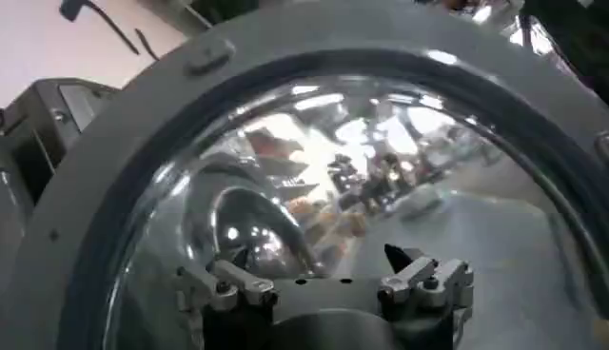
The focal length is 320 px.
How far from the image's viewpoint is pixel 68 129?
44.3 cm

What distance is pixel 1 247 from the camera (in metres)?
0.34

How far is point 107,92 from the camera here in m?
0.53
